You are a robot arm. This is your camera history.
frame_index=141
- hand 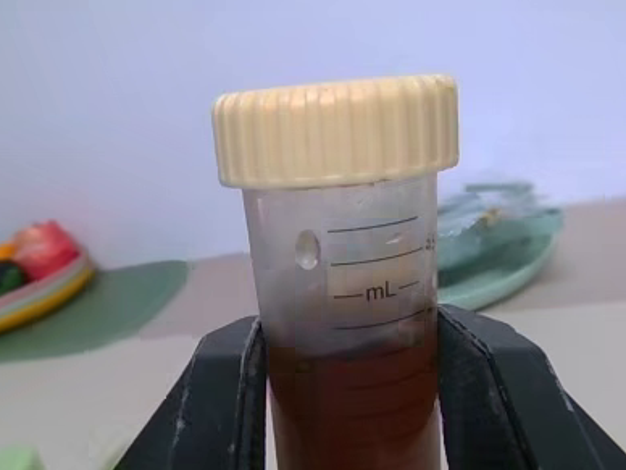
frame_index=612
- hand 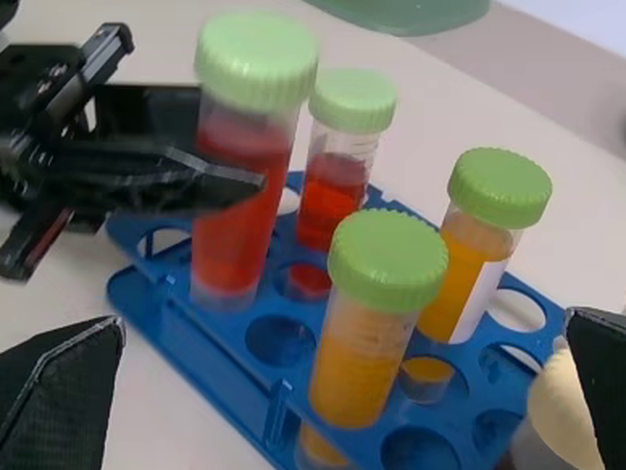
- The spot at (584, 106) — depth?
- 55.9 cm
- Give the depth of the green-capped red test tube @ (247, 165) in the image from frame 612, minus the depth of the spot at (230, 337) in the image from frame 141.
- 12.5 cm
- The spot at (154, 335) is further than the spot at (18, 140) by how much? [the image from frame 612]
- 8.9 cm
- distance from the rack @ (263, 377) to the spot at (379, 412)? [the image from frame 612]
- 4.3 cm
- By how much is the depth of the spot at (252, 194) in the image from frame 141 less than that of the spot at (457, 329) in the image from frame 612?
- 16.9 cm
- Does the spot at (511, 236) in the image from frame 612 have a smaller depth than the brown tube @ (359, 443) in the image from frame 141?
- No
